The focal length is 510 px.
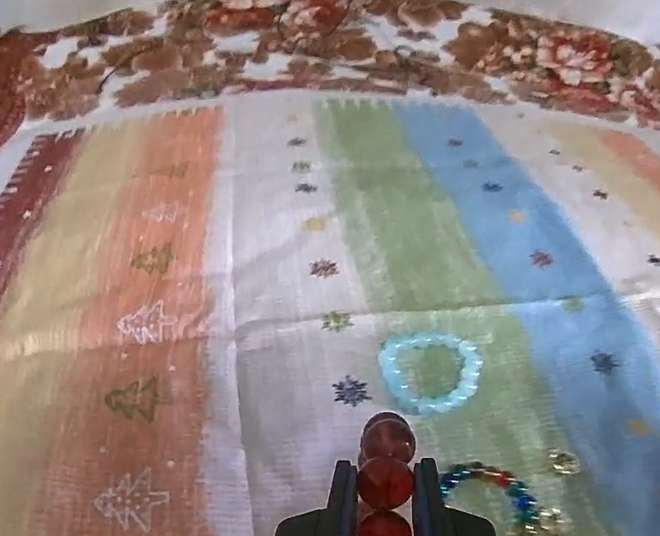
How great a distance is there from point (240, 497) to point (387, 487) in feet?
0.538

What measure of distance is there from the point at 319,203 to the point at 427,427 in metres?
0.247

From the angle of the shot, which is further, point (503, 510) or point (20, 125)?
point (20, 125)

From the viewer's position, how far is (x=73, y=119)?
0.638 meters

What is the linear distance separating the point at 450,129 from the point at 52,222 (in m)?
0.478

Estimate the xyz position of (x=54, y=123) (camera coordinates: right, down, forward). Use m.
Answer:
(-0.398, -0.222, 0.633)

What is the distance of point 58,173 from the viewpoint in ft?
1.709

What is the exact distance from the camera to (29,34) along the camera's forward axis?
2.887 feet

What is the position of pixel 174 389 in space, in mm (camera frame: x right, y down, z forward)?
(-97, 72, 295)

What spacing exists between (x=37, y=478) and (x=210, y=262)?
21.0 cm

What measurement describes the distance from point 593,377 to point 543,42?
83.5cm

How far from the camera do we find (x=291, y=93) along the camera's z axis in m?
0.688

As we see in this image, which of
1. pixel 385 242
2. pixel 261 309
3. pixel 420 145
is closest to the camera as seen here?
pixel 261 309

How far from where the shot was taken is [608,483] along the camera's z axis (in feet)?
0.824

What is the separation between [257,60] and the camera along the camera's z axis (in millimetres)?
796

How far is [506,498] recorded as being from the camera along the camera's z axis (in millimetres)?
247

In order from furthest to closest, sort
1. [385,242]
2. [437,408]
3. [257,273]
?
[385,242] > [257,273] > [437,408]

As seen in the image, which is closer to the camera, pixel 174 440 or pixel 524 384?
pixel 174 440

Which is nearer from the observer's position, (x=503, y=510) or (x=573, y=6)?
(x=503, y=510)

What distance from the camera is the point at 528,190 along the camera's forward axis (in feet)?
1.677

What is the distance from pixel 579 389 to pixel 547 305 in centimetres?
8.1

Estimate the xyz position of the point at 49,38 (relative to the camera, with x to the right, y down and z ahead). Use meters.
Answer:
(-0.578, -0.492, 0.847)

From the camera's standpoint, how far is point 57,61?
2.565 feet
